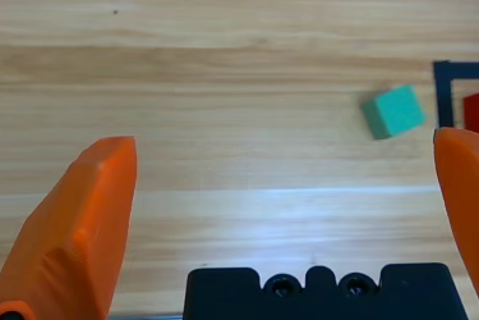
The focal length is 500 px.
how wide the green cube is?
0.054 m.

